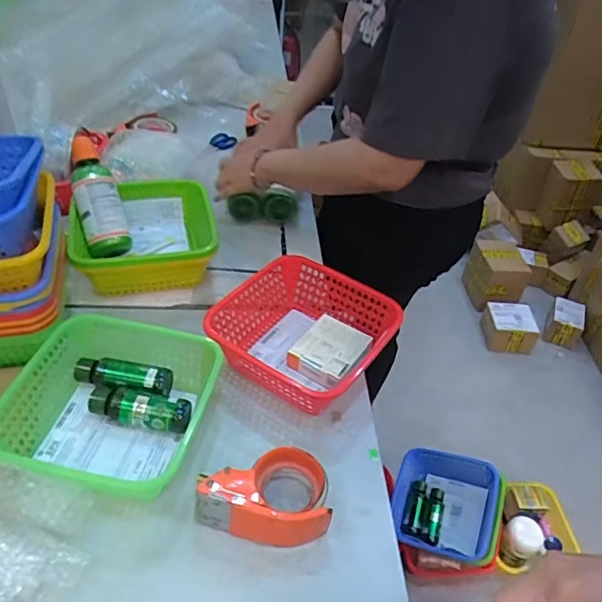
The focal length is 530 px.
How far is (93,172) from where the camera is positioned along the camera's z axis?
0.86 meters

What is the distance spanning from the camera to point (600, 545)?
1.53 metres

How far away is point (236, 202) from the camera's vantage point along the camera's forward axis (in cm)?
101.1

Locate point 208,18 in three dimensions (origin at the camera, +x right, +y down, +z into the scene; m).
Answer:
(-0.224, -0.686, 1.287)

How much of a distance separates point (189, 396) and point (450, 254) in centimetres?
56.0

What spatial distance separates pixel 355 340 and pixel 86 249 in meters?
0.45

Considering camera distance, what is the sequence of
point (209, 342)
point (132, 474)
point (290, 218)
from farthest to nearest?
point (290, 218) → point (209, 342) → point (132, 474)

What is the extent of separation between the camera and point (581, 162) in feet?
7.83

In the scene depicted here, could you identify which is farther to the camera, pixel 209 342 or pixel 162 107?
pixel 162 107

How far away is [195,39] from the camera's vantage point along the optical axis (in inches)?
50.73

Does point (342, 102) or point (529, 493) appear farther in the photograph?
point (529, 493)

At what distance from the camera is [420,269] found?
3.365 feet

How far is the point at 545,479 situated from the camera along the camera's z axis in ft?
5.49

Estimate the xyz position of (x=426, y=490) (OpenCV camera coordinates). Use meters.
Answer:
(0.311, 0.467, 1.310)

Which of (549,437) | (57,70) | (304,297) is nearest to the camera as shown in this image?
(304,297)

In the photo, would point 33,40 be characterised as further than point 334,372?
Yes

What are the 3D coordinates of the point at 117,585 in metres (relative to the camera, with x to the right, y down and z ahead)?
(-0.187, 0.289, 0.540)

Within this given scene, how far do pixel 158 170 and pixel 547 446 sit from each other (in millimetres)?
1488

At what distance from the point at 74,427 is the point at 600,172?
2.55 m

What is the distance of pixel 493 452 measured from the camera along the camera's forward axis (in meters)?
1.76

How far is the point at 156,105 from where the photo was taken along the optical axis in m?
1.26

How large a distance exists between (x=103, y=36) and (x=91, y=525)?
40.48 inches

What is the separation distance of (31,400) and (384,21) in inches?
26.31
